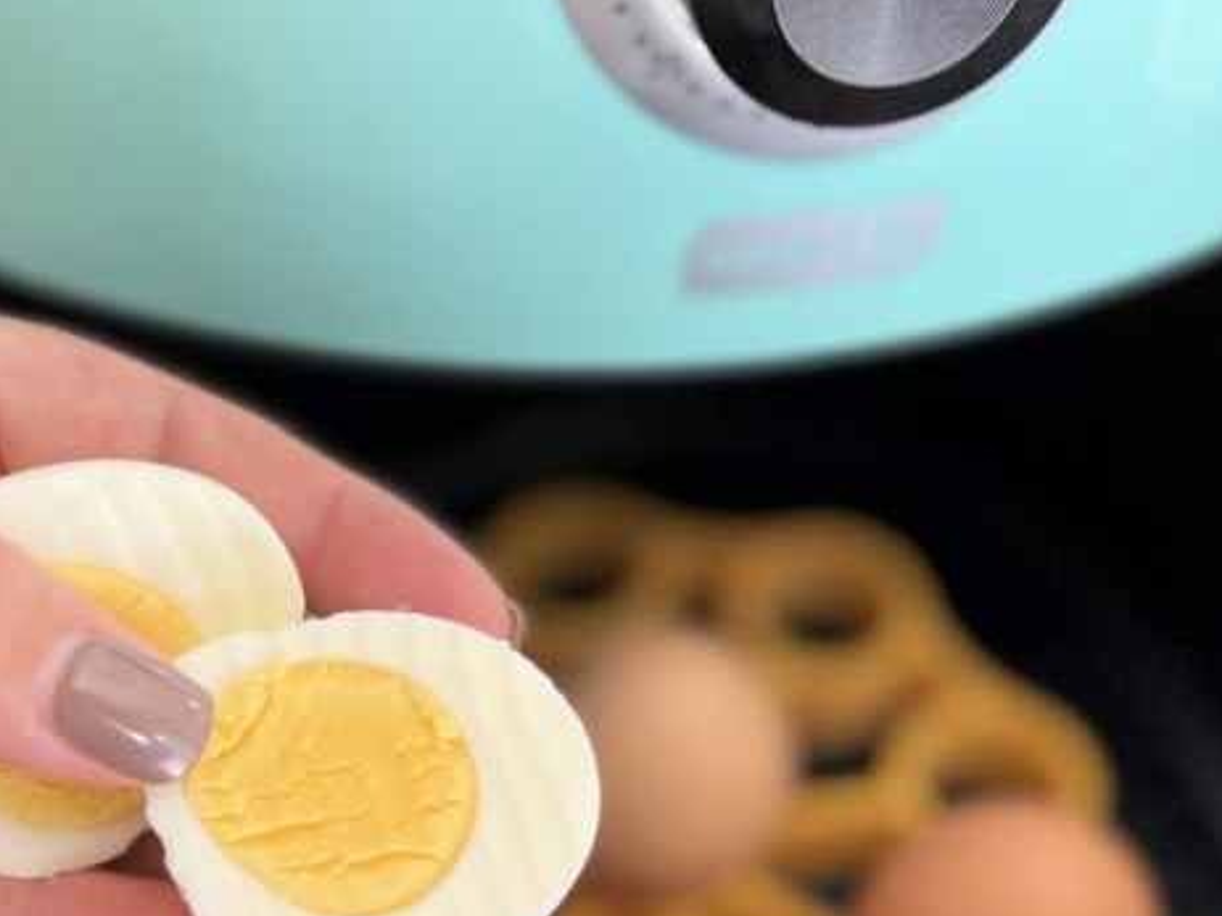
In this photo, of the halved hard boiled egg @ x=370, y=809 and the tan silicone egg rack @ x=840, y=822, the one closer to the camera is the halved hard boiled egg.
